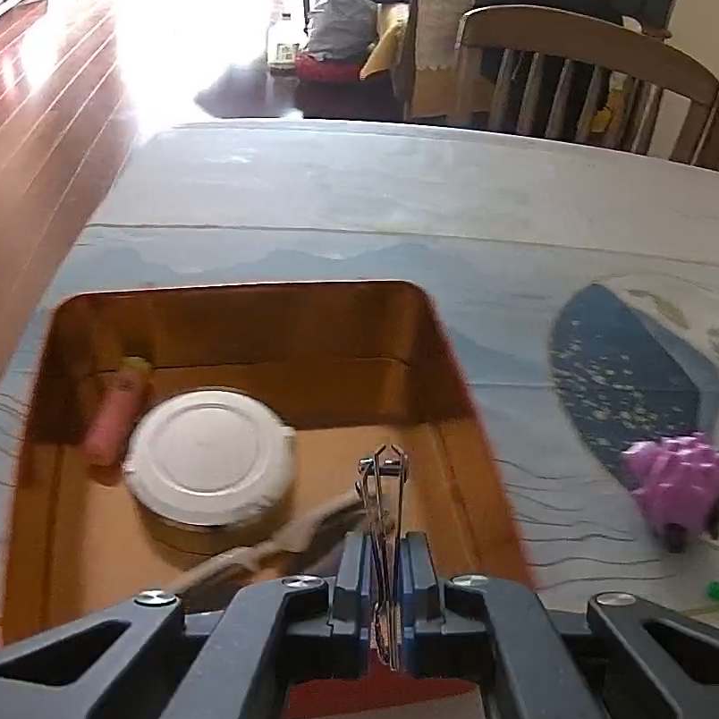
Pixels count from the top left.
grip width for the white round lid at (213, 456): 3 in
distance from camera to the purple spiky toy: 11 in
